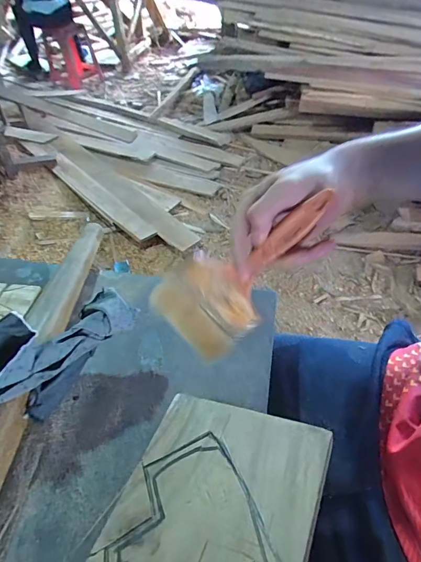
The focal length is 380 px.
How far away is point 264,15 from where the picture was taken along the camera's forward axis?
2.04 m

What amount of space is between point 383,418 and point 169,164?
2.04 metres

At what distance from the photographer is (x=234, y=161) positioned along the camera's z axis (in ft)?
7.28

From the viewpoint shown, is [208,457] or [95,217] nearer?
[208,457]

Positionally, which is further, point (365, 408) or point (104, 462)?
point (365, 408)

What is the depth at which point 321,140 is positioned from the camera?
2209 millimetres

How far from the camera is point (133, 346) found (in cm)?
42.7

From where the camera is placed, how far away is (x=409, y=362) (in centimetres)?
41.0

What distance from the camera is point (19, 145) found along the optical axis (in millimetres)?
2171

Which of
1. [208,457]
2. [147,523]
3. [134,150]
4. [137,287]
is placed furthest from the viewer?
[134,150]

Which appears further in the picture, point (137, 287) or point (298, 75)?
point (298, 75)

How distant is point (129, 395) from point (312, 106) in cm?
202.2

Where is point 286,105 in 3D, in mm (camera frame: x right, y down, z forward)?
(454, -1044, 2270)

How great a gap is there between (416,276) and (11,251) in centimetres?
173.5

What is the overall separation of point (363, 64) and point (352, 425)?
6.724ft

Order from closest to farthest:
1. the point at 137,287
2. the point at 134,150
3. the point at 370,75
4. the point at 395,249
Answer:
the point at 137,287 < the point at 395,249 < the point at 370,75 < the point at 134,150

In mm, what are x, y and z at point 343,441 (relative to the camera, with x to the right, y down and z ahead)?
(129, 155, 369)

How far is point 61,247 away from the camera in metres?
1.78

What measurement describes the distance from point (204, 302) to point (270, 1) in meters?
2.30

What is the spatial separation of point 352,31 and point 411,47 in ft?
0.98

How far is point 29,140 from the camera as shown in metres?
2.09

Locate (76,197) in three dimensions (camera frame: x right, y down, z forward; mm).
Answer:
(-677, -420, 1926)

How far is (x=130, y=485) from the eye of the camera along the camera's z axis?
30.9 cm
